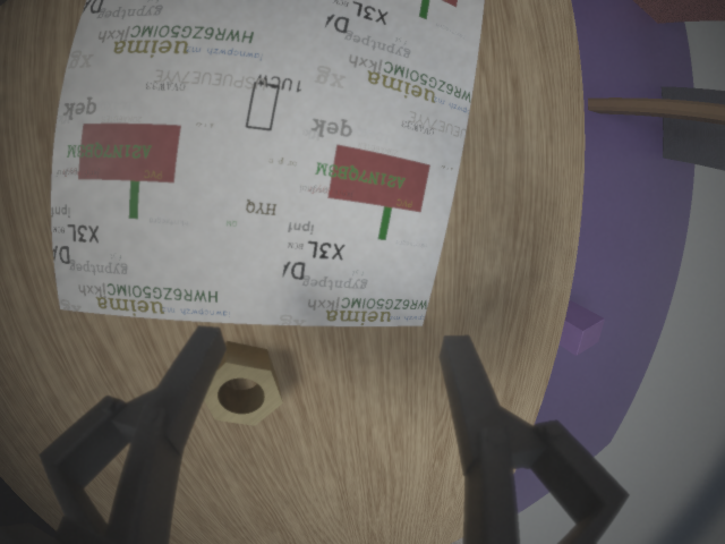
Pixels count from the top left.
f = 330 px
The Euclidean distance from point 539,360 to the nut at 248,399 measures 24.5 centimeters.
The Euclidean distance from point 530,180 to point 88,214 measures 25.2 centimeters.
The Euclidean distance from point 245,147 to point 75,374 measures 16.1 centimeters.
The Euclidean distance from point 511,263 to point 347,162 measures 13.1 centimeters.
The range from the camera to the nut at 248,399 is 16.1 centimeters.
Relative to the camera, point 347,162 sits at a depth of 14.8 centimeters.
